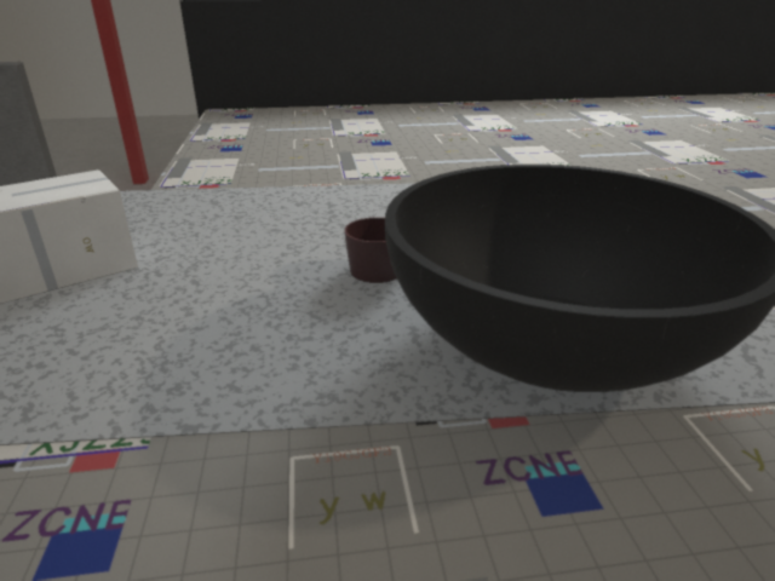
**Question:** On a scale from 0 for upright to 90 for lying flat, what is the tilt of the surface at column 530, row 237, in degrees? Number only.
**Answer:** 39

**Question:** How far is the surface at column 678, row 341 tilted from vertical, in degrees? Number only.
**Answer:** 10

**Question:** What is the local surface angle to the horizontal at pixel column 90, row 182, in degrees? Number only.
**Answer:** 0

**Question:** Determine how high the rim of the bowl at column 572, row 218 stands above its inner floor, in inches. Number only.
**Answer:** 2.5

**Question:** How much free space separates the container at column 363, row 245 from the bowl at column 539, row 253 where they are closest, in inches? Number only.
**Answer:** 1.1

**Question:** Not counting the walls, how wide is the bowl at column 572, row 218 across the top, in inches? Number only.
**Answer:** 6.3

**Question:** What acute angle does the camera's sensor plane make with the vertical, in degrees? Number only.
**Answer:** 29

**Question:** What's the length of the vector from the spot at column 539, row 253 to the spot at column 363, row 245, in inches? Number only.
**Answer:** 4.1

